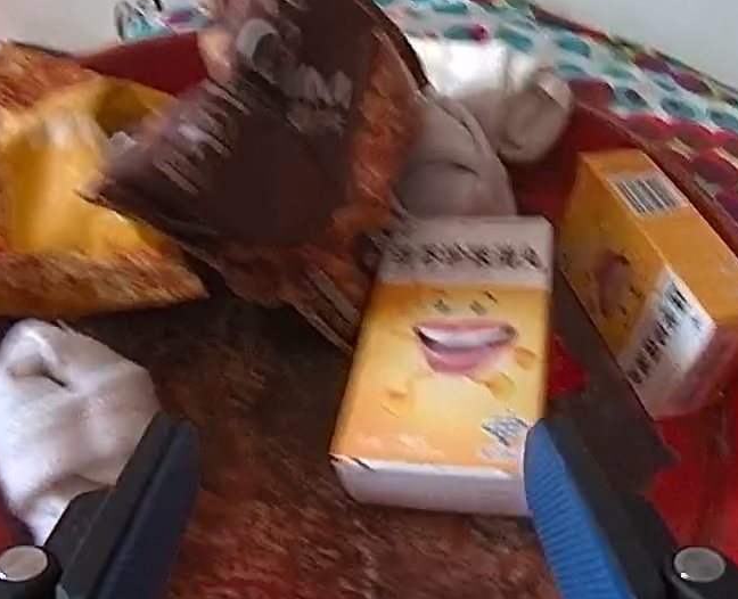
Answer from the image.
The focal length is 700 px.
i need the depth for point x=292, y=405
A rough figure will do.
Maybe 216 mm.
depth of point x=579, y=88
A rough figure will do.
386 mm or so.
Depth to point x=585, y=182, please. A rough figure will do.
Looks like 244 mm.
So how far away from us is point x=624, y=58 in this picture? A rough figure will do.
About 429 mm from the camera.
